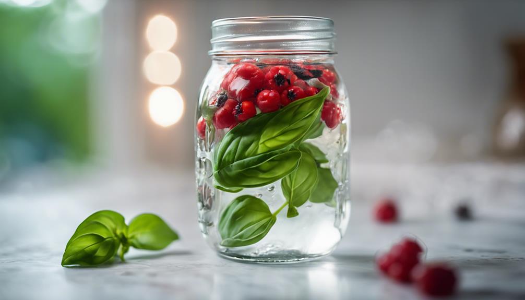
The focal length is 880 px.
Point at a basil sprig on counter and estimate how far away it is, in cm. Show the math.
Location: (115, 237)
Endpoints: (66, 247), (170, 228)
Size in pixels = √((170 - 66)² + (247 - 228)²) = 106 px
Real size ≈ 5.7 cm
Distance = focal length · real size / size in pixels = 880 · 5.7 / 106 = 47.3 cm
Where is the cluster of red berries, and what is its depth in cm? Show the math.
Location: (268, 92)
Endpoints: (209, 100), (335, 82)
Size in pixels = √((335 - 209)² + (100 - 82)²) = 127 px
Real size ≈ 6.5 cm
Distance = focal length · real size / size in pixels = 880 · 6.5 / 127 = 45.0 cm
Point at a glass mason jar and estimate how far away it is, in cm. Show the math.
Location: (273, 140)
Endpoints: (273, 18), (273, 262)
Size in pixels = 262 - 18 = 244 px
Real size ≈ 12.7 cm
Distance = focal length · real size / size in pixels = 880 · 12.7 / 244 = 45.8 cm
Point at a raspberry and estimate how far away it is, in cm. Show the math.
Location: (435, 279)
Endpoints: (412, 275), (455, 283)
Size in pixels = √((455 - 412)² + (283 - 275)²) = 44 px
Real size ≈ 2.1 cm
Distance = focal length · real size / size in pixels = 880 · 2.1 / 44 = 42.0 cm
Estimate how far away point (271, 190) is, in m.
0.46
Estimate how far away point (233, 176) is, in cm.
45.2
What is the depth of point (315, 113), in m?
0.45
